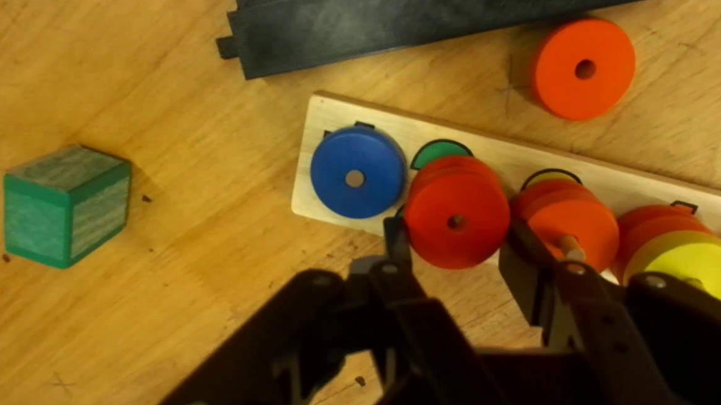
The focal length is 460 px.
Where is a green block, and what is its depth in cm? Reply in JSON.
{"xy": [36, 220], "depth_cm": 17.9}
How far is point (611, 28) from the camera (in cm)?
16.3
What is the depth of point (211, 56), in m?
0.189
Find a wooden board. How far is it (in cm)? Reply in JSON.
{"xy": [496, 157], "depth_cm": 18.4}
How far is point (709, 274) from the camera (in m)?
0.154
